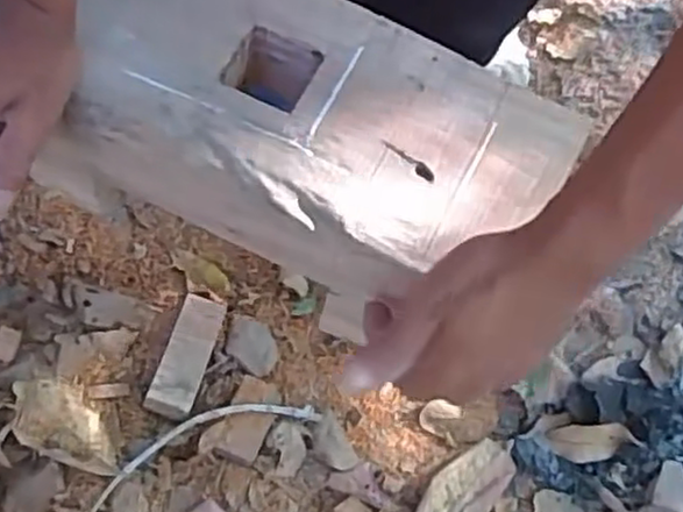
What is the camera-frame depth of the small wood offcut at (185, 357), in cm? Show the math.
Edge pixels: (208, 299), (162, 416)
True size parallel to the image plane ≈ 14.9 cm
Size in the image = √((208 - 162)² + (416 - 299)²) = 126 px
Focal length ≈ 800 px
Distance from the camera = focal length × true size / size in the image = 800 × 14.9 / 126 = 94.6 cm
